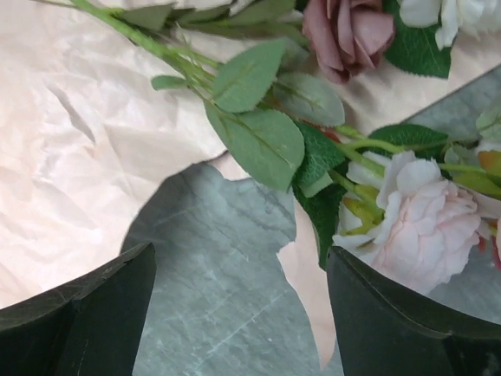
the depth at the paper at pixel [385, 95]? I need it in millimetres. Number only.
200
Tell me whether the paper at pixel [385, 95] is left or right of the end effector.
right
